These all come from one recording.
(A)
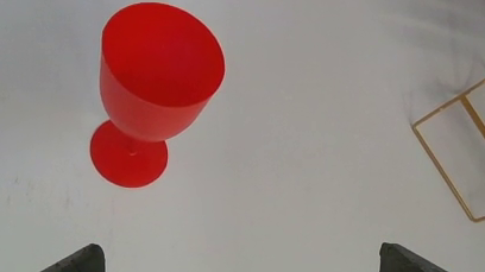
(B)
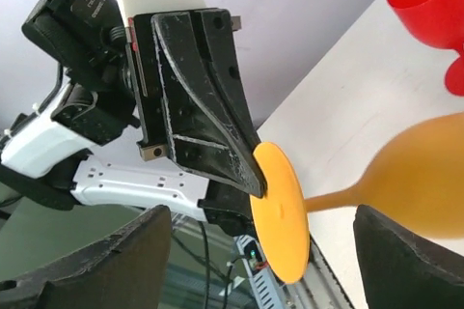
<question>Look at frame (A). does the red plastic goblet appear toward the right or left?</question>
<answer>Left.</answer>
